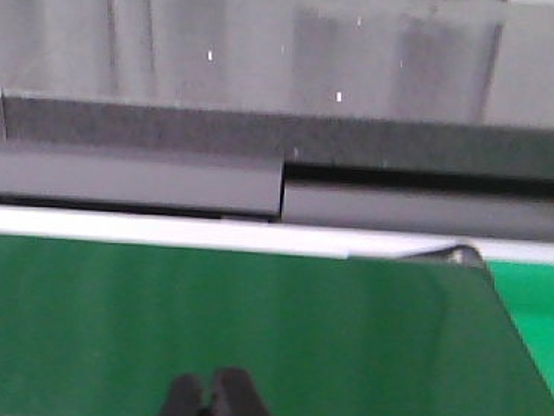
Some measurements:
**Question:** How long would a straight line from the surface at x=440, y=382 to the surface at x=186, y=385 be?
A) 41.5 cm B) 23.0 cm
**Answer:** B)

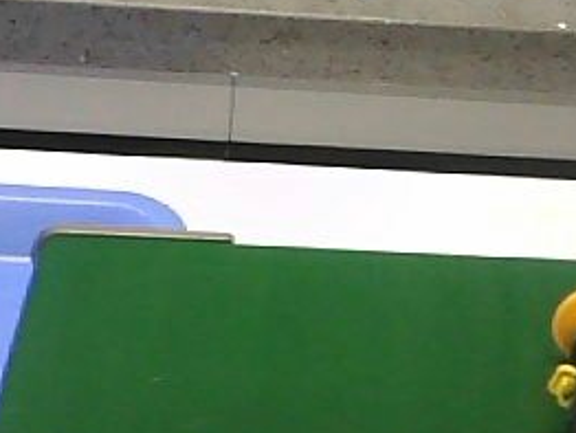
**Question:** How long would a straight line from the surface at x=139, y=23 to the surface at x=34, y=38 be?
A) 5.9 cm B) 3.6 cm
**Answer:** A)

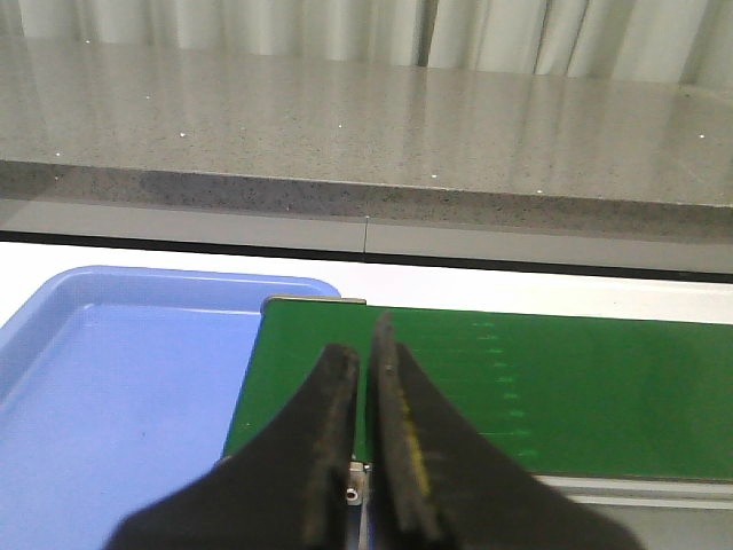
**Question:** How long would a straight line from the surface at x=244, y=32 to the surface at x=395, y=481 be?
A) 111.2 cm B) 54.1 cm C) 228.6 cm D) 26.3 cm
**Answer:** A)

